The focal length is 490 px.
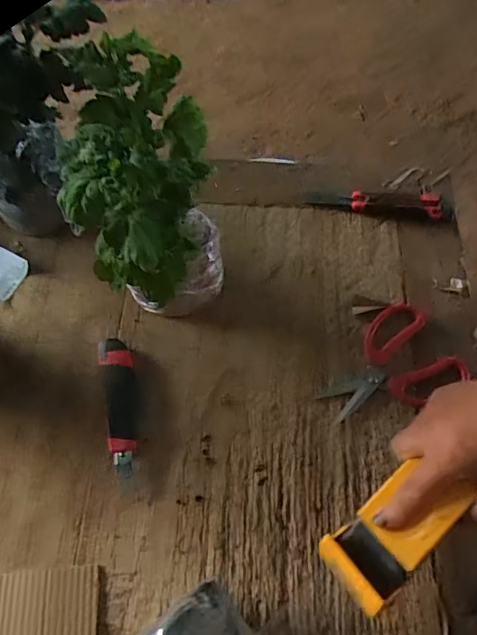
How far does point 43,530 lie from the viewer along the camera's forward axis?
1.699 feet

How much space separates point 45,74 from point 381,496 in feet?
1.654

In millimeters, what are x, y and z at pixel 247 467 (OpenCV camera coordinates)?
(10, 169, 555)

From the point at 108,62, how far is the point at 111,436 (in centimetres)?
38.2

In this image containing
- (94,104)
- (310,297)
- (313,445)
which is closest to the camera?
(94,104)

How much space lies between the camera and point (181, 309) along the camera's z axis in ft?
2.049

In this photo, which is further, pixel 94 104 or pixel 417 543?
pixel 94 104

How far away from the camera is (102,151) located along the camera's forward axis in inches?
15.36

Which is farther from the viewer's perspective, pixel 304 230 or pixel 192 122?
pixel 304 230

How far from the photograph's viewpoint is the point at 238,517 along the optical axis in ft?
1.757

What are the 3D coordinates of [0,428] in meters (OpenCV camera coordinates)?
(-0.271, 0.126, 0.563)

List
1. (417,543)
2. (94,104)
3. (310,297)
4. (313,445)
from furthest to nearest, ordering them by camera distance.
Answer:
(310,297) → (313,445) → (94,104) → (417,543)

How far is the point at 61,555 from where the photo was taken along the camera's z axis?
51.0cm

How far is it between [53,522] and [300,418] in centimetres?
29.2

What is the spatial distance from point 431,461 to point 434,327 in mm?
333

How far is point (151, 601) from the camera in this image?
1.630 ft

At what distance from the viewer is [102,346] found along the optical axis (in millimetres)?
597

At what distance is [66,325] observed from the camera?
619 millimetres

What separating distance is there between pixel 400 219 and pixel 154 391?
1.397 ft

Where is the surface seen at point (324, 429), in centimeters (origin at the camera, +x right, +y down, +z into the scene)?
(10.1, 13.2, 58.0)

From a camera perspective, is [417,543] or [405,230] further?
[405,230]

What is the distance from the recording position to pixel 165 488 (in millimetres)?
544

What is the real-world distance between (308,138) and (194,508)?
1.597m
